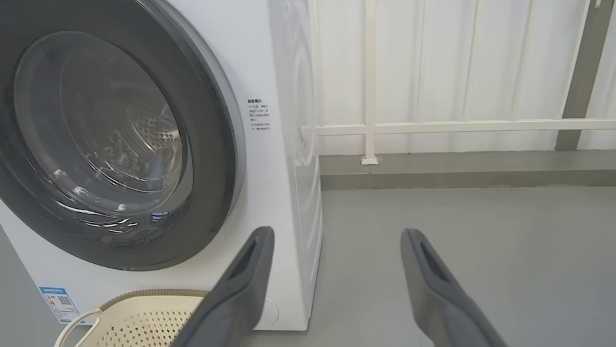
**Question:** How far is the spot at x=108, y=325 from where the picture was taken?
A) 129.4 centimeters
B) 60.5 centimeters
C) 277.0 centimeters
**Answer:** B) 60.5 centimeters

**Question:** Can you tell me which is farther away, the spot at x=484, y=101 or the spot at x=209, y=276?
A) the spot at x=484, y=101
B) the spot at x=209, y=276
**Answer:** A) the spot at x=484, y=101

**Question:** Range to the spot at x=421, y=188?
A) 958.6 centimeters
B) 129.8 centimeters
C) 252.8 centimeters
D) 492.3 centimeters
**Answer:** B) 129.8 centimeters

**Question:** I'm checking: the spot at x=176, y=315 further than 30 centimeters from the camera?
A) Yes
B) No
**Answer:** A) Yes

